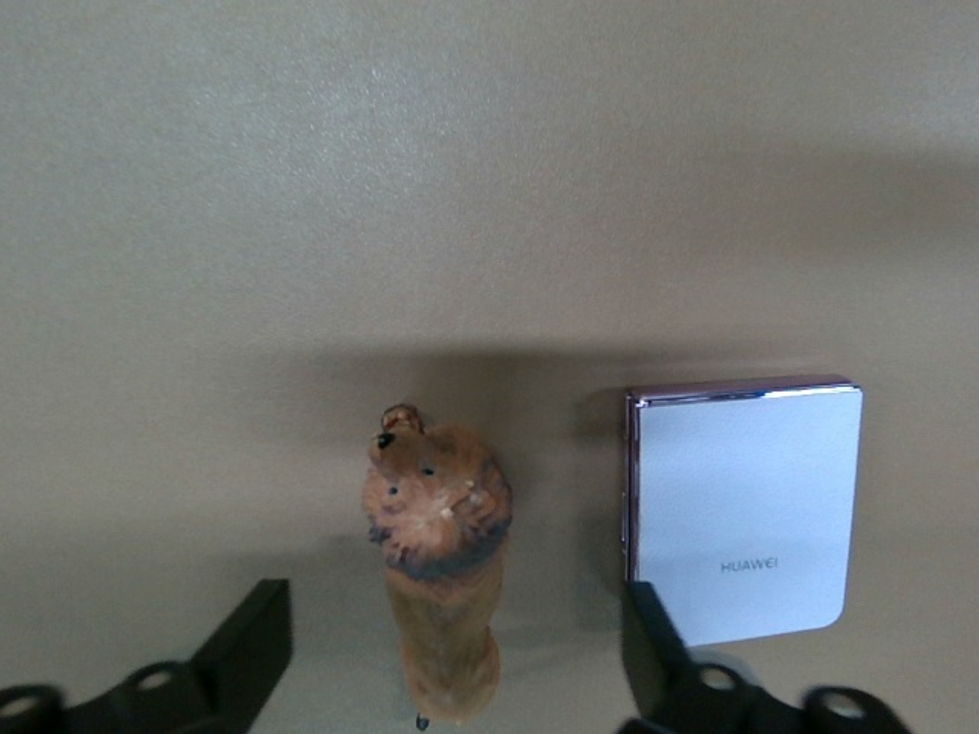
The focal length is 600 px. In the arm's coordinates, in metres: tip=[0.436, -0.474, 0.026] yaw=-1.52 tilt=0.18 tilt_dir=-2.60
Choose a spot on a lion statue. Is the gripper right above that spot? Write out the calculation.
Lion statue: at (435, 580)
Where the gripper would land: (457, 597)
Offset right in the image ≈ -0.005 m
Offset up in the image ≈ 0.010 m
Image right, in the arm's axes = (cos(yaw), sin(yaw)) = (cos(-1.52), sin(-1.52)) = (0.051, -0.999)
Image up, in the arm's axes = (-sin(yaw), cos(yaw)) = (0.999, 0.051)
Move = offset right * image right + offset up * image up = -0.005 * (0.051, -0.999) + 0.010 * (0.999, 0.051) = (0.010, 0.006) m
Target = tip + move = (0.436, -0.474) + (0.010, 0.006) = (0.446, -0.468) m
Distance to move = sqrt(0.010^2 + 0.006^2) = 0.012 m
Lined up (within 0.02 m)? 0.012 < 0.02, so yes
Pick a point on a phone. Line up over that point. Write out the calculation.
Phone: at (744, 511)
Where the gripper would land: (457, 597)
Offset right in the image ≈ 0.095 m
Offset up in the image ≈ 0.009 m
Image right, in the arm's axes = (cos(yaw), sin(yaw)) = (cos(-1.52), sin(-1.52)) = (0.051, -0.999)
Image up, in the arm's axes = (-sin(yaw), cos(yaw)) = (0.999, 0.051)
Move = offset right * image right + offset up * image up = 0.095 * (0.051, -0.999) + 0.009 * (0.999, 0.051) = (0.014, -0.094) m
Target = tip + move = (0.436, -0.474) + (0.014, -0.094) = (0.450, -0.568) m
Distance to move = sqrt(0.014^2 + (-0.094)^2) = 0.095 m
Lined up before the move (within 0.02 m)? 0.095 >= 0.02, so no
